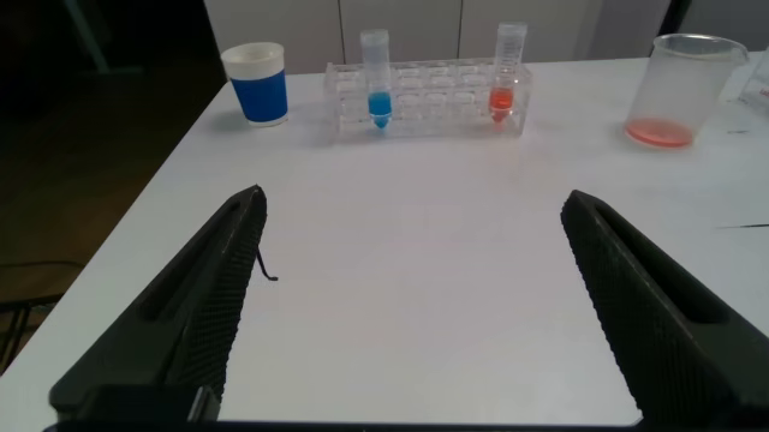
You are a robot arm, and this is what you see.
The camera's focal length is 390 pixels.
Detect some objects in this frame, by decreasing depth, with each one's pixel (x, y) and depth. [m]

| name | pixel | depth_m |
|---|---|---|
| blue and white paper cup | [256, 71] | 0.468 |
| clear plastic tube rack | [448, 97] | 0.454 |
| tube with blue liquid | [374, 43] | 0.428 |
| tube with red liquid | [511, 36] | 0.415 |
| clear plastic beaker | [686, 75] | 0.386 |

